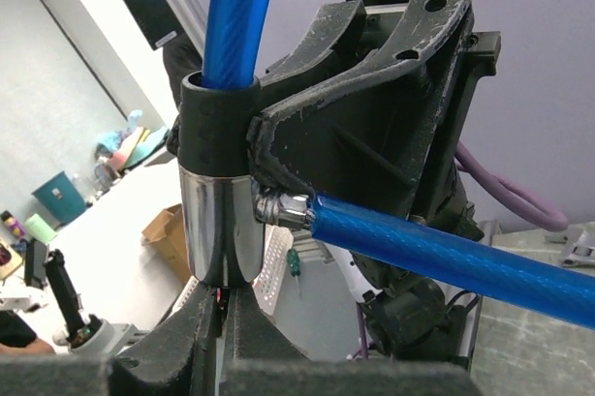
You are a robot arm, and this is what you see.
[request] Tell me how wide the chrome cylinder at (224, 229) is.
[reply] Best guess: 0.021 m.
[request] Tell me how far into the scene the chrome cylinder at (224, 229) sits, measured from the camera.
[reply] The chrome cylinder at (224, 229) sits about 0.117 m away.
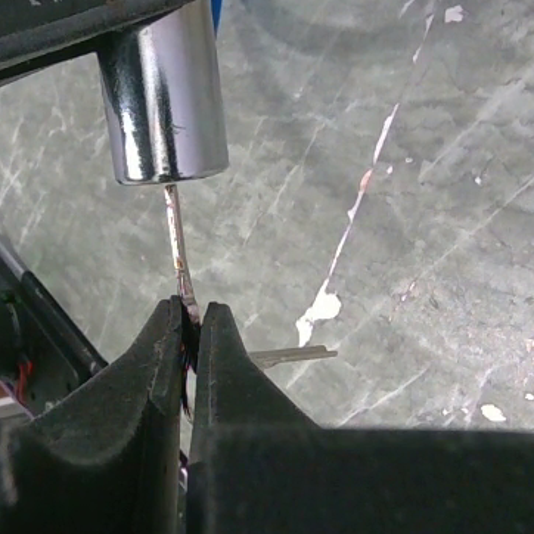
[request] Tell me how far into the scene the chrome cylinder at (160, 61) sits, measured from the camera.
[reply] The chrome cylinder at (160, 61) sits about 0.122 m away.
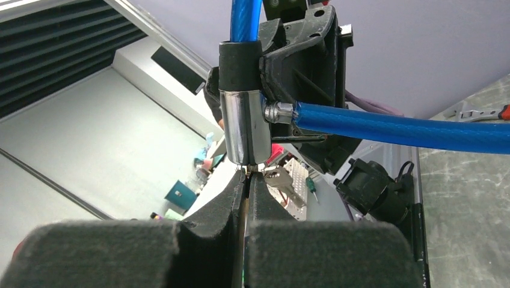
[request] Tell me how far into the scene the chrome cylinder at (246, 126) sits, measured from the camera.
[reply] The chrome cylinder at (246, 126) sits about 0.125 m away.
